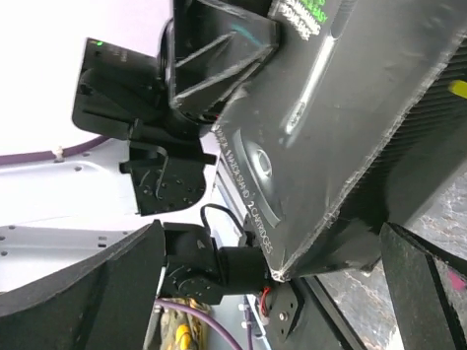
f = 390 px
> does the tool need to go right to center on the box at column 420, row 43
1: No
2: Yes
2
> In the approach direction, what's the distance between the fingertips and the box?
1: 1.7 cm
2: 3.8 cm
1
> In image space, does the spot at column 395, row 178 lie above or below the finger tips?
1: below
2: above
2
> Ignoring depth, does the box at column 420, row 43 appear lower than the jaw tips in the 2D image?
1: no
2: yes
1
